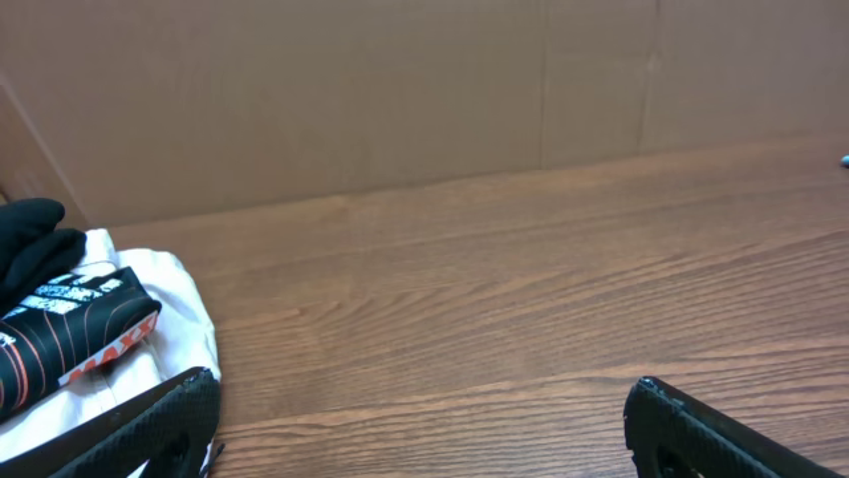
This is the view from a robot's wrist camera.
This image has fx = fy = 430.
**Question:** Right or left: which way to slide the gripper toward the cloth near column 178, row 349?
1: left
2: right
**Answer:** 1

**Question:** If the gripper moves 0.4 meters in the direction it points, is it still short of the cloth near column 178, row 349, or not?
1: Yes
2: No
**Answer:** 2

